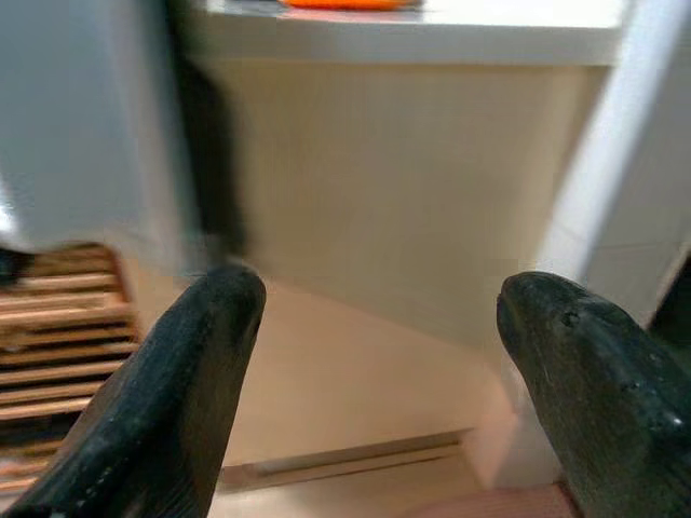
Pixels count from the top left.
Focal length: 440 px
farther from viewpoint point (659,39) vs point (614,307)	point (659,39)
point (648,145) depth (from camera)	43.8 cm
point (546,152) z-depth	49.5 cm
